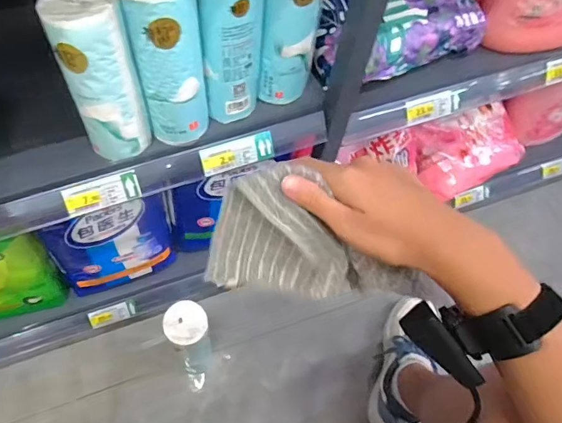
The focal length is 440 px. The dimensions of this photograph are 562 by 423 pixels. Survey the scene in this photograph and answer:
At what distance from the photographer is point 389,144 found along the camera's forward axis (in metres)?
0.868

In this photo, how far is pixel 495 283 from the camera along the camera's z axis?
0.350 meters

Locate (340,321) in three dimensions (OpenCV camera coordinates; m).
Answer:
(0.119, 0.235, 0.975)

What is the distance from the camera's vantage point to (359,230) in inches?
14.57

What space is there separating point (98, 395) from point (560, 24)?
0.967m

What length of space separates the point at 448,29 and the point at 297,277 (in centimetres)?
46.0

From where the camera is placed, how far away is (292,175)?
37.7 cm

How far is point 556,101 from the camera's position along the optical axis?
41.31 inches

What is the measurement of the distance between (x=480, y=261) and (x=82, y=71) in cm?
39.6

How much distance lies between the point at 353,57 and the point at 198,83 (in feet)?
0.625

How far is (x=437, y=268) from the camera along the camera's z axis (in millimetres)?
359

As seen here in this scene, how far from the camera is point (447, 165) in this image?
1.003 m

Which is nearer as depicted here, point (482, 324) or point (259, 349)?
point (482, 324)

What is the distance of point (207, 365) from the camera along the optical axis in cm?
87.6

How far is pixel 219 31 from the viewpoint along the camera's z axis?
1.572 feet

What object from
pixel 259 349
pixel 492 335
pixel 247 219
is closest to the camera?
pixel 492 335

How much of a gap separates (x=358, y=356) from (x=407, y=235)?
1.891ft

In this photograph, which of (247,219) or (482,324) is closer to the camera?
(482,324)

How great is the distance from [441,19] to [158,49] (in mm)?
431

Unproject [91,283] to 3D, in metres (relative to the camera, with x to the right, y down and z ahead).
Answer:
(-0.354, 0.135, 0.771)

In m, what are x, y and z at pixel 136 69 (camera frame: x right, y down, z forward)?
(-0.167, -0.162, 0.485)

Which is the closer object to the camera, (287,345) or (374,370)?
(374,370)

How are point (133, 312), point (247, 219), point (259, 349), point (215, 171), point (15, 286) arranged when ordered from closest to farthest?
point (247, 219) → point (215, 171) → point (15, 286) → point (133, 312) → point (259, 349)
